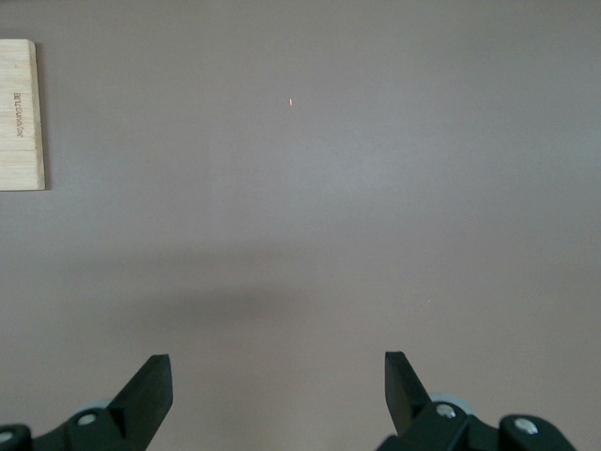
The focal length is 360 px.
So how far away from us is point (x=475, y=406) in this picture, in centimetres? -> Around 64.9 centimetres.
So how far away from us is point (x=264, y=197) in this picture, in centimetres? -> Around 61.4 centimetres.
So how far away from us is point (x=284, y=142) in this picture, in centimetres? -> Around 60.8 centimetres.
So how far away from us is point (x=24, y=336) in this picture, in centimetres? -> Around 62.3 centimetres.
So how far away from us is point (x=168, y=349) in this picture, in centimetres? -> Around 63.0 centimetres.
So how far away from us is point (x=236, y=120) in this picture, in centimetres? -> Around 60.4 centimetres.
